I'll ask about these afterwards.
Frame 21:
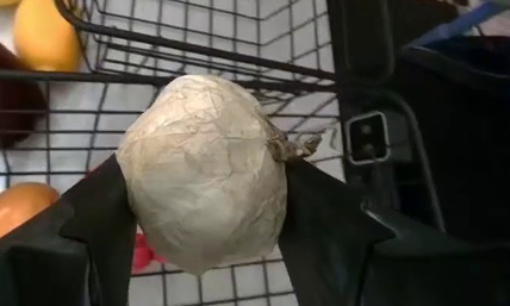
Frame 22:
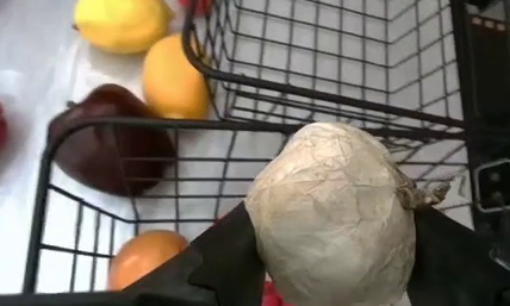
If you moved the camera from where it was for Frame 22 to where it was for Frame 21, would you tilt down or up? Down.
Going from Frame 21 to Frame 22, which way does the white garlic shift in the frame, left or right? Right.
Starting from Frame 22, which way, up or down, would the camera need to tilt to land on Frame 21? Down.
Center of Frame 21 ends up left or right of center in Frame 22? Right.
